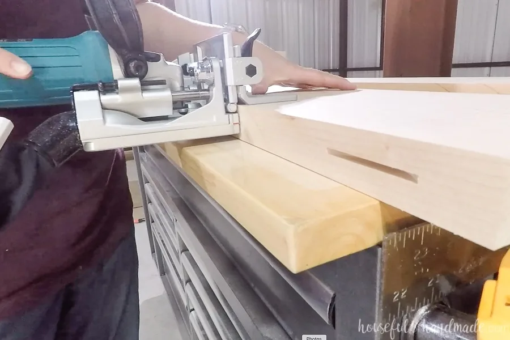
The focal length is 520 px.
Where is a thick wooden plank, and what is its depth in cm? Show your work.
Pixel: (285, 202)
Edges: (165, 147), (379, 241)
Size in pixels = √((379 - 165)² + (241 - 147)²) = 234 px
Physical size ≈ 26.0 cm
Distance = focal length · physical size / size in pixels = 520 · 26.0 / 234 = 57.8 cm
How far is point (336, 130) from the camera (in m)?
0.595
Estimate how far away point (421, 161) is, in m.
0.510
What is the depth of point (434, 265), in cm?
58.3
